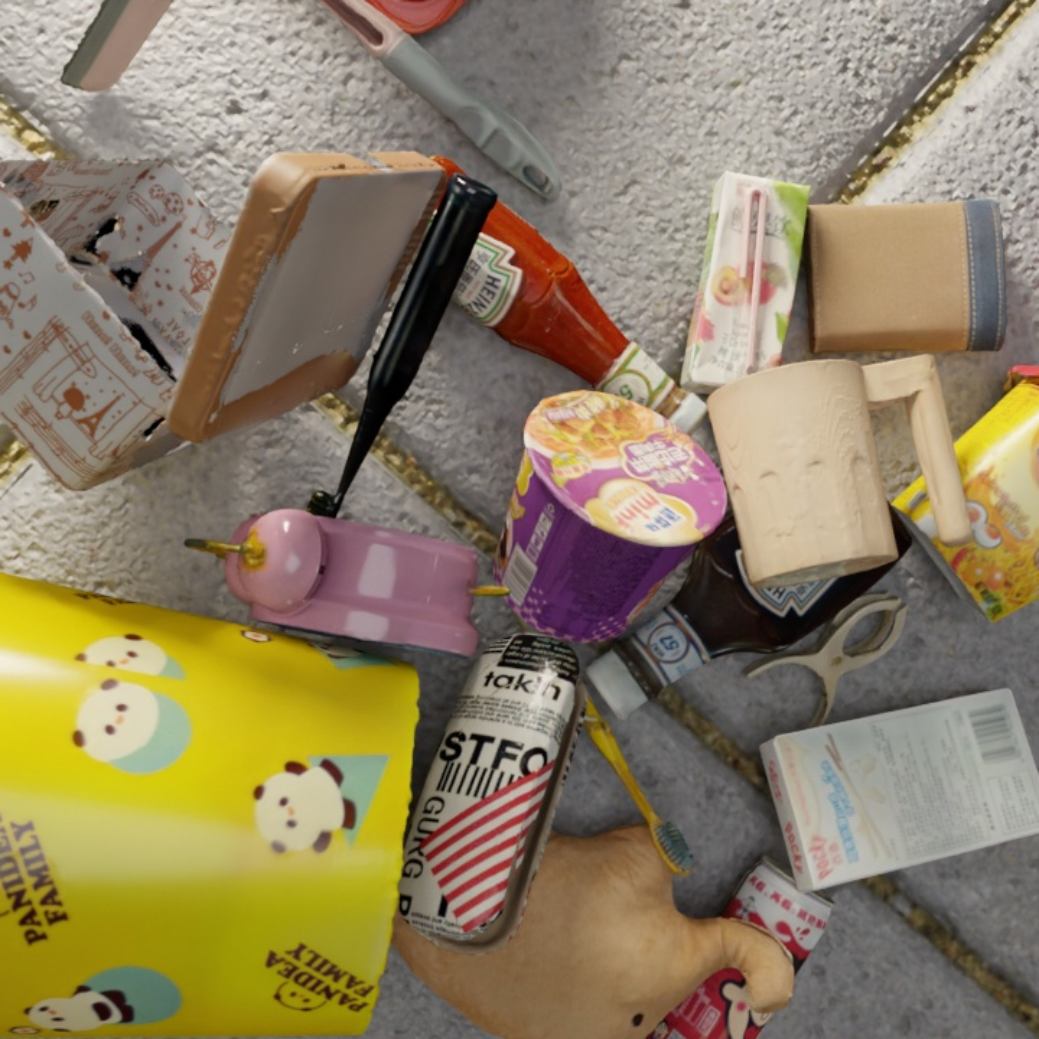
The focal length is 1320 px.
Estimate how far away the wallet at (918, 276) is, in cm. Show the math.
Opposite edges: (809, 276), (1005, 276)
Real size across the view ≈ 11.4 cm
Size in pixels = 1005 - 809 = 196 px
Distance = focal length × real size / size in pixels = 1320 × 11.4 / 196 = 76.8 cm
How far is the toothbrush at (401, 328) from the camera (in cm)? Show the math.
Opposite edges: (475, 182), (323, 517)
Real size across the view ≈ 19.6 cm
Size in pixels = √((475 - 323)² + (517 - 182)²) = 368 px
Distance = focal length × real size / size in pixels = 1320 × 19.6 / 368 = 70.3 cm
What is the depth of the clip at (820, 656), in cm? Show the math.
Opposite edges: (907, 614), (809, 725)
Real size across the view ≈ 8.5 cm
Size in pixels = √((907 - 809)² + (725 - 614)²) = 148 px
Distance = focal length × real size / size in pixels = 1320 × 8.5 / 148 = 75.8 cm
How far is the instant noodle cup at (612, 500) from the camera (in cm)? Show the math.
Opposite edges: (598, 390), (598, 643)
Real size across the view ≈ 13.4 cm
Size in pixels = 643 - 390 = 253 px
Distance = focal length × real size / size in pixels = 1320 × 13.4 / 253 = 69.9 cm
